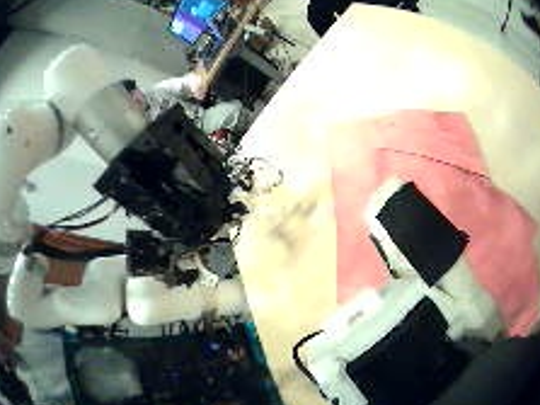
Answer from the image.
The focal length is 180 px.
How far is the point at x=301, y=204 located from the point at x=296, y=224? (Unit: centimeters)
approx. 4.1 cm
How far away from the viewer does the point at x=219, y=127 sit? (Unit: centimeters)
approx. 120.0 cm
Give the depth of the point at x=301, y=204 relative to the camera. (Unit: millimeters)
approx. 377 mm
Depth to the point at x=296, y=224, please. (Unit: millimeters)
approx. 378 mm
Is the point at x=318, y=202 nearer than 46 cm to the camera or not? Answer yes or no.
yes
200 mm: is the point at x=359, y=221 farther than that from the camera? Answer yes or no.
yes
